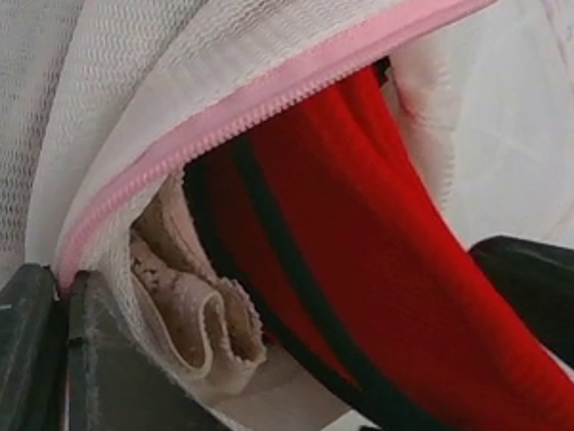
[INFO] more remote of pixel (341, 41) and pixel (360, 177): pixel (360, 177)
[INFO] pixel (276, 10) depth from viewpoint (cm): 13.5
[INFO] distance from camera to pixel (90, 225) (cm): 13.2
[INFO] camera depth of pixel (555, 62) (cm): 44.4
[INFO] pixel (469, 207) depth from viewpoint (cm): 40.1
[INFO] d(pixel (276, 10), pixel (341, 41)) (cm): 1.2
